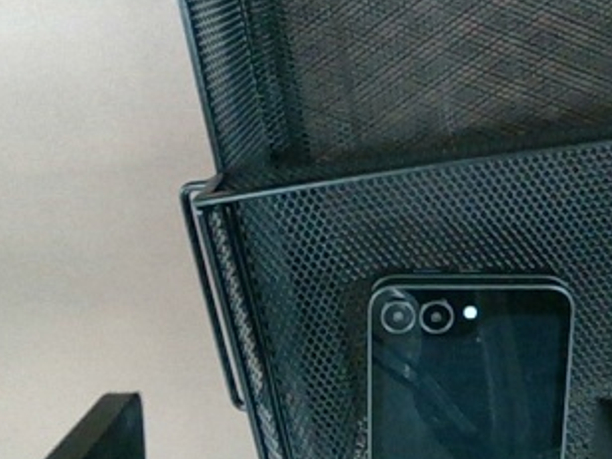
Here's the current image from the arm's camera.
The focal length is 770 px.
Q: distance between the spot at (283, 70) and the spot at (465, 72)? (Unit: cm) 9.2
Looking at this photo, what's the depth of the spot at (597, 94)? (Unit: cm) 36.5
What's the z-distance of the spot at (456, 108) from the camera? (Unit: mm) 380
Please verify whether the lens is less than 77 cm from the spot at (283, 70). Yep.
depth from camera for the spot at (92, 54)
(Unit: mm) 398
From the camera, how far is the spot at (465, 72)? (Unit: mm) 372
